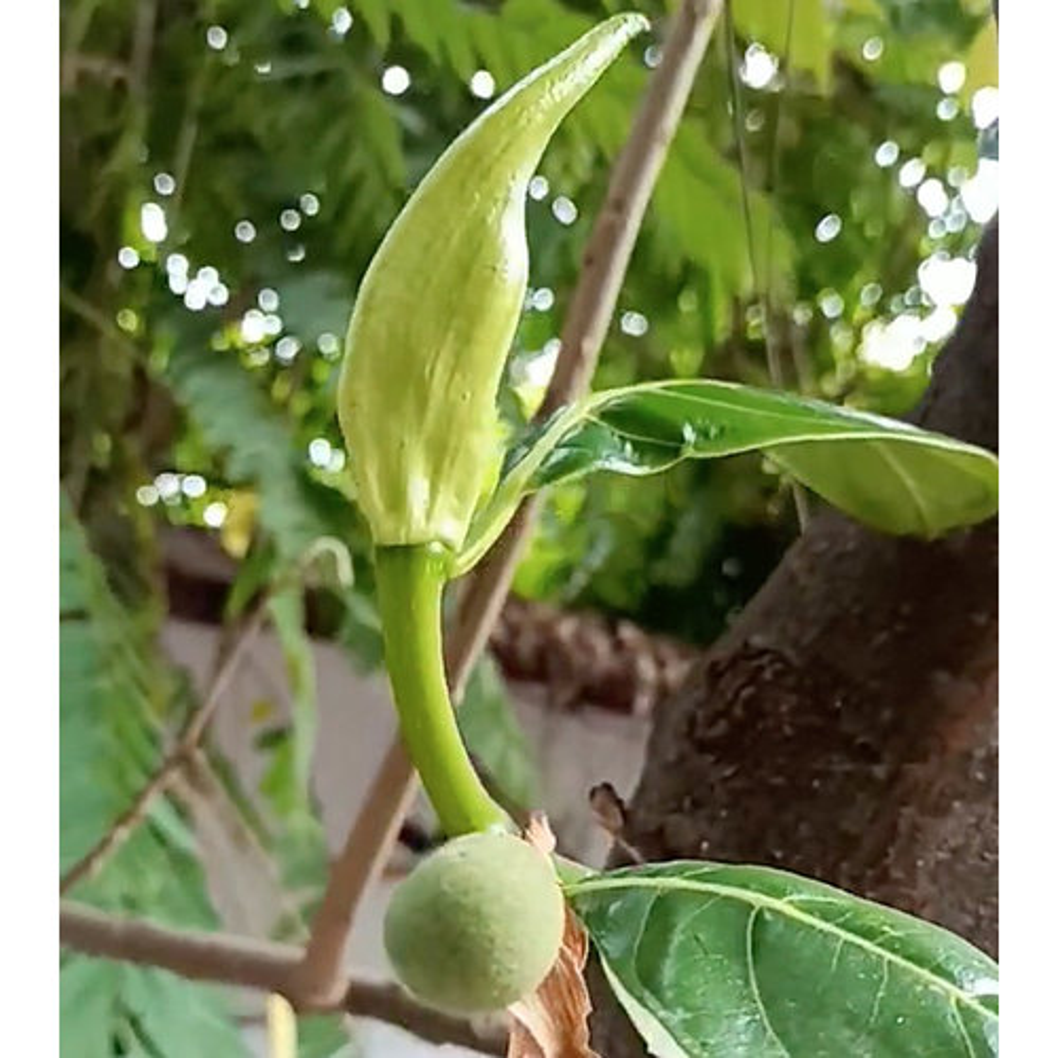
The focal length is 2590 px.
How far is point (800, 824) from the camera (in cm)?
37.5
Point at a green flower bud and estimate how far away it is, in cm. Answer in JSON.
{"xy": [453, 312], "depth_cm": 29.8}
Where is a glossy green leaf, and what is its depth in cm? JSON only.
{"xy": [773, 428], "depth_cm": 34.7}
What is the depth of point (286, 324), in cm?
47.9
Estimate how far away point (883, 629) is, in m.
0.38
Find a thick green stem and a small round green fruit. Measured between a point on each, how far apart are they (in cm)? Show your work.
Thick green stem: pixel (428, 686), depth ≈ 30.2 cm
Small round green fruit: pixel (477, 923), depth ≈ 27.3 cm
Offset across the image ≈ 2.4 cm
Depth offset = 30.2 − 27.3 = 2.9 cm
Total distance = √(offset across the image² + depth offset²) = √(2.4² + 2.9²) = 3.8 cm
